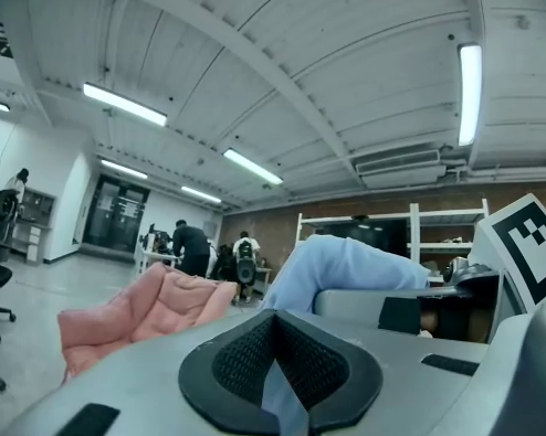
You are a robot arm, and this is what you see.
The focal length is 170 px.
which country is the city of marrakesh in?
morocco
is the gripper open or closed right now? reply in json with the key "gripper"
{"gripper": "open"}
Okay, point (233, 189) versus the spot seen at (146, 318): which one's closer to the camera? Answer in a sentence.
Measured from the camera, the closer of point (233, 189) and the spot seen at (146, 318) is the spot seen at (146, 318).
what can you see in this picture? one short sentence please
a pink padded chair, someone's leg in light blue trousers, a black and white marker, white shelves, a dark screen and a few people in the background.
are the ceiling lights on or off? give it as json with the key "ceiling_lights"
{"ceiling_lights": "on"}
